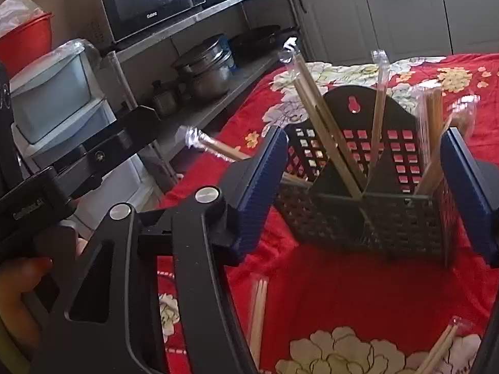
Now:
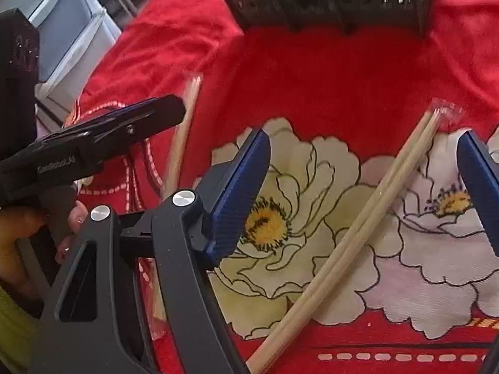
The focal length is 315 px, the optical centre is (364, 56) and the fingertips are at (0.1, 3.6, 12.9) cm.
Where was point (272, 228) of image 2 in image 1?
out of view
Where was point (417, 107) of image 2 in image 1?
[442, 320]
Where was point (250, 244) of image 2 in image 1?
out of view
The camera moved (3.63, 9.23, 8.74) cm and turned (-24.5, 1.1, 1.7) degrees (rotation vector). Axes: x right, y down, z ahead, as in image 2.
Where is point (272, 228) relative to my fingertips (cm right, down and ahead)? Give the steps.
In image 1: out of view, so can't triangulate
Depth by eye ≈ 14.0 cm
Right of the camera ≈ -4.8 cm
Down from the camera ≈ 8.9 cm
Offset = (right, down, depth) - fingertips = (-4.8, 8.9, 14.0) - (0.1, 3.6, 12.9) = (-4.9, 5.3, 1.1) cm
Would closing now pinch that exact spot? no
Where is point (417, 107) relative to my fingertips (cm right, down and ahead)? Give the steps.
In image 1: (442, 320)
Lens distortion: too large to triangulate
Depth by eye ≈ 17.1 cm
Right of the camera = (x - centre x) * depth / focal length = (417 - 364) * 17.1 / 315 = 2.9 cm
Down from the camera = (y - centre y) * depth / focal length = (107 - 56) * 17.1 / 315 = 2.8 cm
Offset = (right, down, depth) - fingertips = (2.9, 2.8, 17.1) - (0.1, 3.6, 12.9) = (2.8, -0.8, 4.2) cm
Would closing now pinch that exact spot? no
